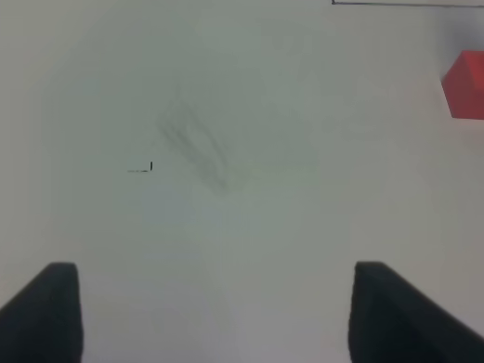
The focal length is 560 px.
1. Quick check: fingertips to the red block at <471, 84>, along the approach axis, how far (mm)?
343mm.
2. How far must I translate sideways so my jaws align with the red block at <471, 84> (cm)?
21.5cm right.
